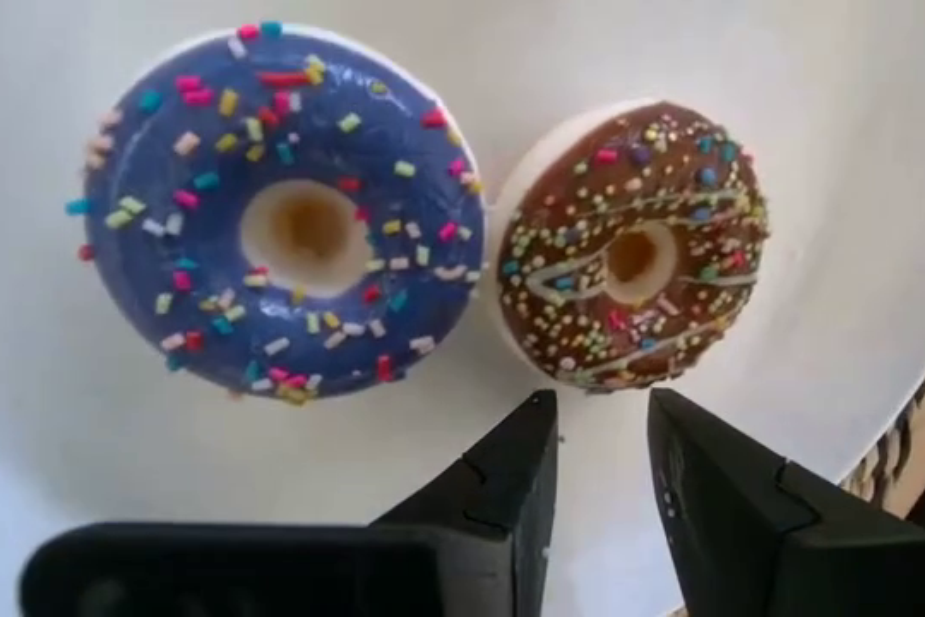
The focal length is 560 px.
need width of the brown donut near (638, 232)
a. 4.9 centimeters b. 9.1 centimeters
a. 4.9 centimeters
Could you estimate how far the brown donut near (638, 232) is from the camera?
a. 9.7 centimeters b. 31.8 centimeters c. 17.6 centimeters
a. 9.7 centimeters
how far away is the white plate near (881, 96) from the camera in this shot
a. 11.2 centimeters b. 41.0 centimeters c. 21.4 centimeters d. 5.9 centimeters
a. 11.2 centimeters
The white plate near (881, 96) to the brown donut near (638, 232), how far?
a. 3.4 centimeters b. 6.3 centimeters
b. 6.3 centimeters
